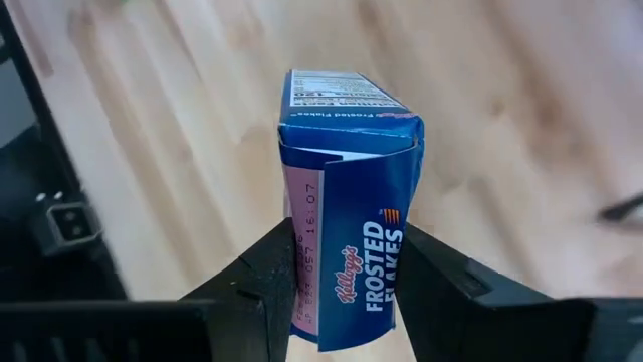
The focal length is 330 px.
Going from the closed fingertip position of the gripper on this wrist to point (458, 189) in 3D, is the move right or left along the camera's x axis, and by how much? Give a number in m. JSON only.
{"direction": "right", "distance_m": 0.127}

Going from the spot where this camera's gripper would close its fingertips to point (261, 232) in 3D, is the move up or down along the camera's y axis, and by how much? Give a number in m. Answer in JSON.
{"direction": "down", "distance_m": 0.040}

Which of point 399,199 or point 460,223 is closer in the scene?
point 399,199

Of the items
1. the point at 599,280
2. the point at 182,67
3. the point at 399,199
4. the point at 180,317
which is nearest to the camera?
the point at 180,317

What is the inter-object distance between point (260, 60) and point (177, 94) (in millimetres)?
103

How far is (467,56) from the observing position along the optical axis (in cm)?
32.5

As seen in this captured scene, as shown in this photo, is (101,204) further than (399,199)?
Yes

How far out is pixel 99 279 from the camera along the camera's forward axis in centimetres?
37.3

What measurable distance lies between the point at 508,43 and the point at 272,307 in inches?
14.06

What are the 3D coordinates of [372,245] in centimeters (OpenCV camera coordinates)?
(1.4, 1.8, 8.5)

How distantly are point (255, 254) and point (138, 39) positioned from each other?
40.1 cm

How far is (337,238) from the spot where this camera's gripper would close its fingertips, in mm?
26

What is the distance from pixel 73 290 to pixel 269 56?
1.146 ft

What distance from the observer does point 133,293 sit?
1.220ft

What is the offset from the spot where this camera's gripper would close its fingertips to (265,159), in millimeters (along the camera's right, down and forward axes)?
(-69, -39, 243)

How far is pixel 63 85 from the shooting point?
0.390 meters

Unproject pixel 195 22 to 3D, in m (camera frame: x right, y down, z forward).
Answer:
(-0.141, -0.176, 0.367)

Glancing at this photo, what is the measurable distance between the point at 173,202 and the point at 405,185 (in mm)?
341

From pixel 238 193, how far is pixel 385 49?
0.217 m

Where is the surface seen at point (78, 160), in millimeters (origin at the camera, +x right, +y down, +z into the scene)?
(-287, -21, 385)

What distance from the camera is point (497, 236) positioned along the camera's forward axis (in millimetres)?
318

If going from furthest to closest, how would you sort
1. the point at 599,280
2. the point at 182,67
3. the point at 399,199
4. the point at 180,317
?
the point at 182,67
the point at 599,280
the point at 399,199
the point at 180,317

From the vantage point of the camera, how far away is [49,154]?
1.270 feet

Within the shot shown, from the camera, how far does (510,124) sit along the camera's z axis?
31.8 cm

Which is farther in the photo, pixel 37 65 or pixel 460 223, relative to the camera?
pixel 37 65

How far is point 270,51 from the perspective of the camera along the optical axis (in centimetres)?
35.4

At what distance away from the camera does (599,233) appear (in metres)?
0.305
